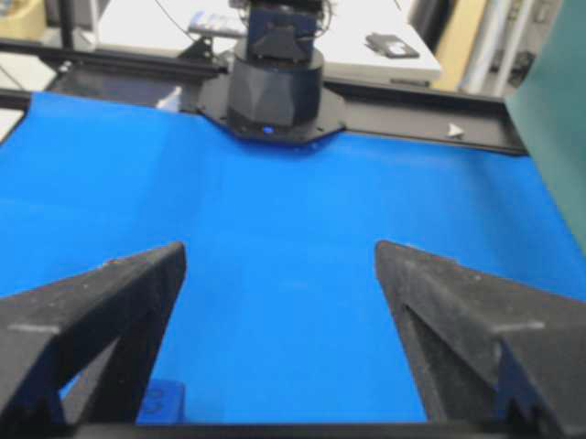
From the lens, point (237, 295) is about 21.4 inches away.
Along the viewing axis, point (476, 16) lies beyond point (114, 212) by 63.3 inches.
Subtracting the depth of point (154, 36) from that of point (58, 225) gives -18.1 inches.
